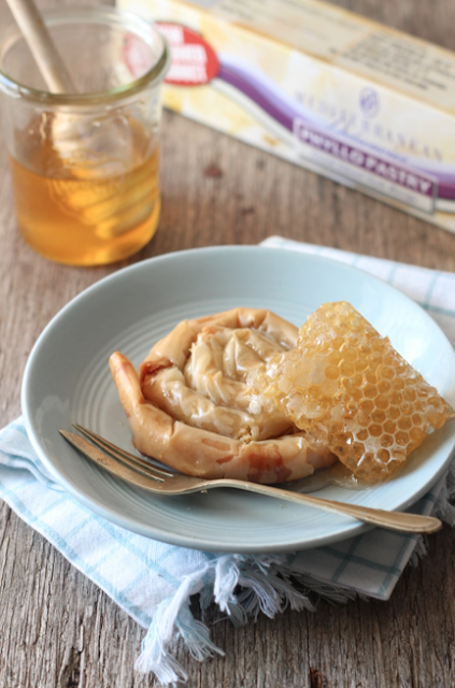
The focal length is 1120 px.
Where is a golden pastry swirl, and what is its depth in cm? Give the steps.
Location: (215, 401)
Edge pixels: (116, 352), (312, 470)
Apparent size = sqrt((312 - 116)^2 + (470 - 352)^2) = 229 px
Actual size ≈ 10.9 cm
Depth = focal length * actual size / apparent size = 1120 * 10.9 / 229 = 53.3 cm
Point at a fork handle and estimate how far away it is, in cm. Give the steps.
Location: (345, 510)
Edge pixels: (208, 482), (440, 527)
Apparent size = sqrt((440 - 208)^2 + (527 - 482)^2) = 236 px
Actual size ≈ 9.8 cm
Depth = focal length * actual size / apparent size = 1120 * 9.8 / 236 = 46.5 cm
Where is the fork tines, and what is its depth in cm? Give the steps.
Location: (124, 455)
Edge pixels: (73, 426), (172, 476)
Apparent size = sqrt((172 - 73)^2 + (476 - 426)^2) = 111 px
Actual size ≈ 5.2 cm
Depth = focal length * actual size / apparent size = 1120 * 5.2 / 111 = 52.5 cm
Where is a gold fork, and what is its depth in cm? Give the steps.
Location: (199, 485)
Edge pixels: (64, 436), (435, 530)
Apparent size = sqrt((435 - 64)^2 + (530 - 436)^2) = 383 px
Actual size ≈ 17.4 cm
Depth = focal length * actual size / apparent size = 1120 * 17.4 / 383 = 50.9 cm
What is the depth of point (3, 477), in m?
0.55
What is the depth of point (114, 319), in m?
0.59
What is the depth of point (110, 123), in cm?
65.0
